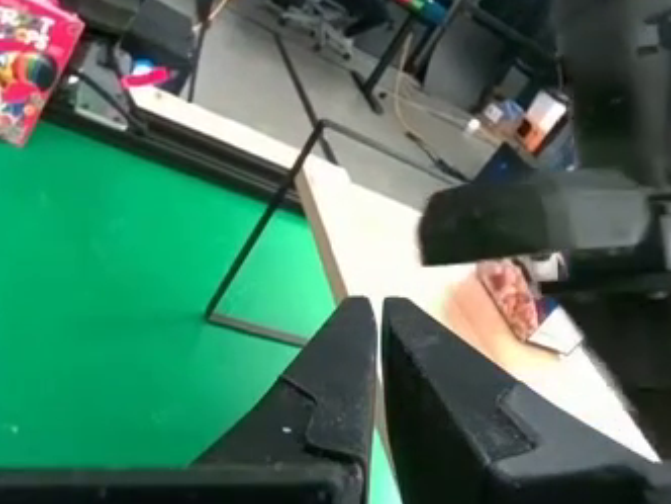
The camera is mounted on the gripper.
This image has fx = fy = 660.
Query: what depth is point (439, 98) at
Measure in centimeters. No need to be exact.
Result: Roughly 488 cm from the viewpoint.
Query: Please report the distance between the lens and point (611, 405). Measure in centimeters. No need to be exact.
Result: Roughly 40 cm.
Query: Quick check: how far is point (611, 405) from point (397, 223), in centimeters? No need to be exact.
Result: It comes to 17 cm.
